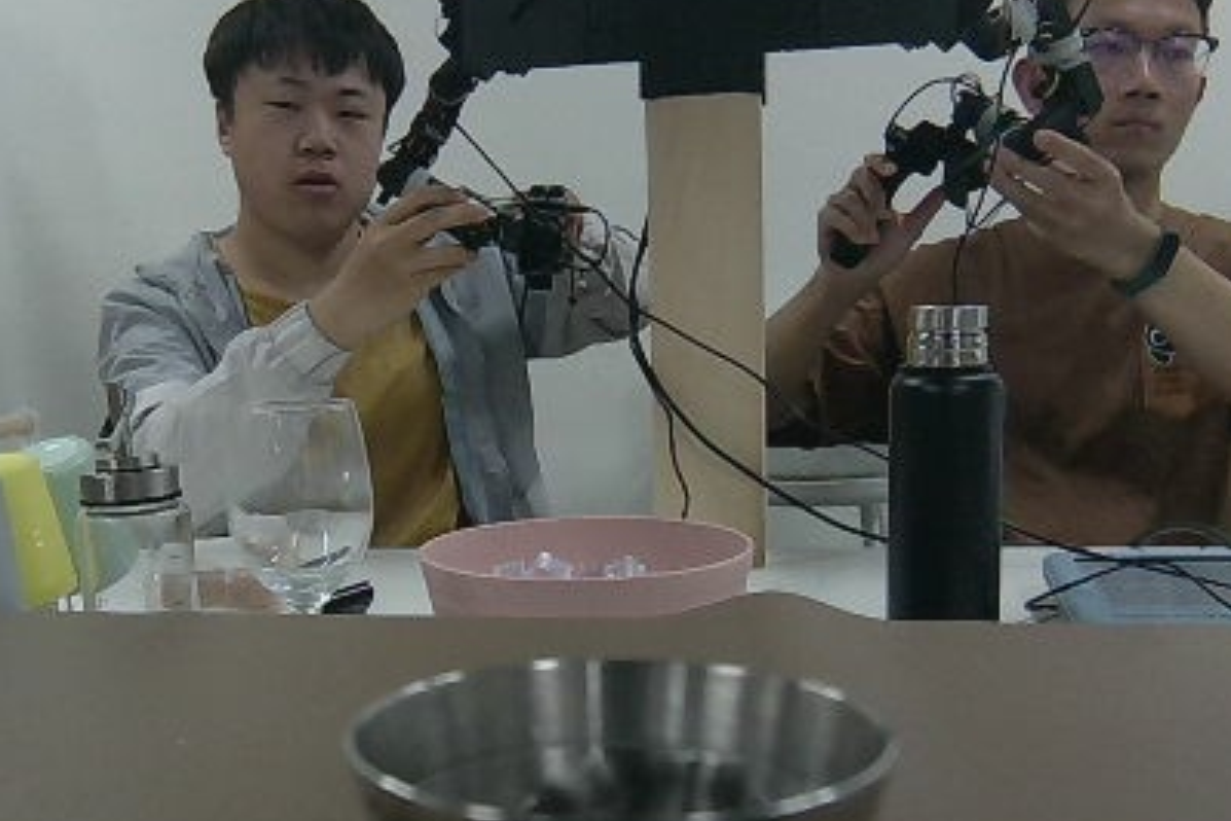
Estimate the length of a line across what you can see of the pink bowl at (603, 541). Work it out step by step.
True size ≈ 18.1 cm
Opposite edges: (421, 566), (748, 566)
Apparent size = 748 − 421 = 327 px
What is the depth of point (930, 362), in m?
0.91
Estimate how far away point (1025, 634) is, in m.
0.59
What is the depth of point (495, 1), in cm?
120.2
